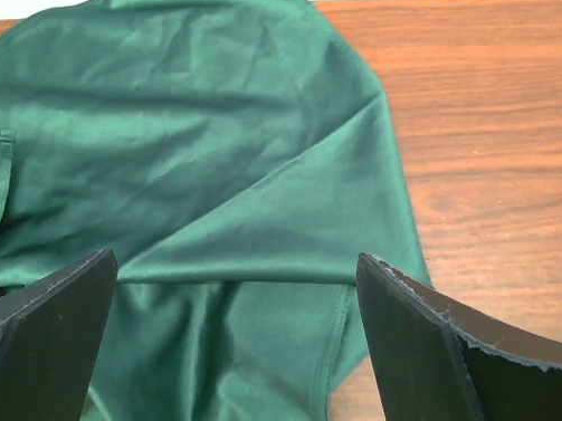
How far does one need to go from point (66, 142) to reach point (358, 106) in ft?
0.696

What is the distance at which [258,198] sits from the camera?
288 mm

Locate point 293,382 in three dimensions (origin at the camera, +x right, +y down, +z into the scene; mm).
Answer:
(7, 103, 265)

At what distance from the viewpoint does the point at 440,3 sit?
0.319 m

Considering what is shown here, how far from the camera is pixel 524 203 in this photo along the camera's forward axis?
28.4 centimetres

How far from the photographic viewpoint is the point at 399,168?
28.3 centimetres

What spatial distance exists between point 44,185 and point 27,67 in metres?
0.101

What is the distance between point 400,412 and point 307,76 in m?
0.249

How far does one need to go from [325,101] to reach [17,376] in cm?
26.0

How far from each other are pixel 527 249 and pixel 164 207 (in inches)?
9.18

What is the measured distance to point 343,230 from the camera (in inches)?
11.15

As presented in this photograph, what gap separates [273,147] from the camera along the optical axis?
30.0cm

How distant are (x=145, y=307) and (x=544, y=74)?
0.308m

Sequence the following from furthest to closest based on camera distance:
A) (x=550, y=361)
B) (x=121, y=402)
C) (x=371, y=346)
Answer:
(x=121, y=402)
(x=371, y=346)
(x=550, y=361)

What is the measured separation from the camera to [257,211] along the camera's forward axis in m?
0.285

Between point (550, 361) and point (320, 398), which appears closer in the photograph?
point (550, 361)

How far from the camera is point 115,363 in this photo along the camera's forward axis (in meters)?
0.246

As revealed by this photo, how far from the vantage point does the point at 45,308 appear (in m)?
0.097

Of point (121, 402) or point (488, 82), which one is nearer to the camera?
point (121, 402)

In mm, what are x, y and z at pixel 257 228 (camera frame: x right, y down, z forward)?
(-15, 11, 279)

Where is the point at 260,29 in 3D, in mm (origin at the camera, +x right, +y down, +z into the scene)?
(-15, -136, 322)

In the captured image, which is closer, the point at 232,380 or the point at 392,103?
the point at 232,380

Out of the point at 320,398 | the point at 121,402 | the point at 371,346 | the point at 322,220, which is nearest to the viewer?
the point at 371,346
